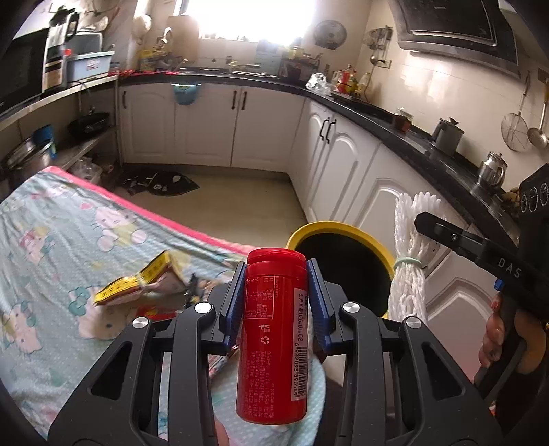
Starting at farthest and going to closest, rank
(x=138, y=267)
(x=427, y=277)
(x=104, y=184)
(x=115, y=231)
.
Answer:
(x=104, y=184), (x=427, y=277), (x=115, y=231), (x=138, y=267)

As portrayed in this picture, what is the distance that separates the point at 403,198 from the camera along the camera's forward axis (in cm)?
16.8

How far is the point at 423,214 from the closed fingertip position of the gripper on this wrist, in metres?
0.131

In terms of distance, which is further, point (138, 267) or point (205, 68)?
point (205, 68)

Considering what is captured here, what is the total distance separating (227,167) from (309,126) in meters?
0.658

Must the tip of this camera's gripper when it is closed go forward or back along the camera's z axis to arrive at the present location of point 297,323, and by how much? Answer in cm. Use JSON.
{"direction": "back", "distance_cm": 4.1}

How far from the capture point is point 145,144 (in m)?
1.215

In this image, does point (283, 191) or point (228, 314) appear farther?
point (283, 191)

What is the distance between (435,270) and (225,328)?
0.496 m

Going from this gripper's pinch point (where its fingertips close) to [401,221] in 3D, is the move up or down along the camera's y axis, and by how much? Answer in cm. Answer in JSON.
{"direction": "up", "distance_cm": 3.2}

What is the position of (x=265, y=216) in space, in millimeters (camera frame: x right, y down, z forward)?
(-53, -10, 1287)

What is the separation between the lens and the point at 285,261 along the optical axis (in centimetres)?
10.4

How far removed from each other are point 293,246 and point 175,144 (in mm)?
1253

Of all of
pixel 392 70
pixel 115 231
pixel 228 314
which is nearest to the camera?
pixel 228 314

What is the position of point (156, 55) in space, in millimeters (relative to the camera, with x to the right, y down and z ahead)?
(-912, -1266, 1084)

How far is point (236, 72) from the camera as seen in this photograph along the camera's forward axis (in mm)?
1178

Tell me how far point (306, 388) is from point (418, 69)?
61.19 inches

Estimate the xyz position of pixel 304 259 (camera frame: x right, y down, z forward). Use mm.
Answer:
(17, 22, 113)

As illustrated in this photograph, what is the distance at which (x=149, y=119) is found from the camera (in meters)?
1.111

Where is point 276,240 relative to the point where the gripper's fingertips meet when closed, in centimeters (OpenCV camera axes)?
(1.3, 8.8, 102.6)

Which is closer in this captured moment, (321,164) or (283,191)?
(321,164)

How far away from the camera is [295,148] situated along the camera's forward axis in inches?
54.93

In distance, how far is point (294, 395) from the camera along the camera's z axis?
69mm

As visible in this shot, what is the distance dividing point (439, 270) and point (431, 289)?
51 millimetres

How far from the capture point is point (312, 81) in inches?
47.98

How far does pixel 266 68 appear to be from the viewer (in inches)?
56.31

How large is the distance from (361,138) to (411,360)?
77.0 cm
